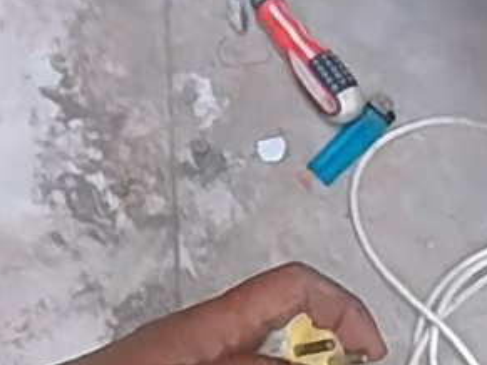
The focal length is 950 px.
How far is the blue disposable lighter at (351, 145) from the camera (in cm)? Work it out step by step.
Opposite edges: (391, 101), (315, 179)
Real span: about 8.0 cm
Apparent span = sqrt((391 - 315)^2 + (179 - 101)^2) = 109 px
Depth = focal length * real span / apparent span = 950 * 8.0 / 109 = 69.7 cm
